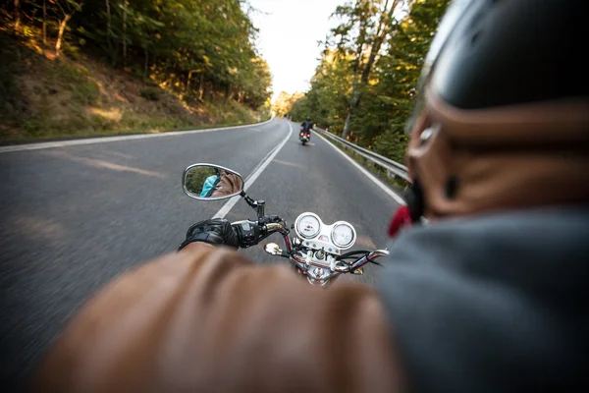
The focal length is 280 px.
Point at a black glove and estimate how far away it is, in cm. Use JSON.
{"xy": [212, 233], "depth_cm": 52.9}
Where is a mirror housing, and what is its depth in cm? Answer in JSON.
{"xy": [211, 182], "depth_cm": 74.8}
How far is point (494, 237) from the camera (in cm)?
26.3
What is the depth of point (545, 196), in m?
0.272
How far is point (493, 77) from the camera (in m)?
0.322
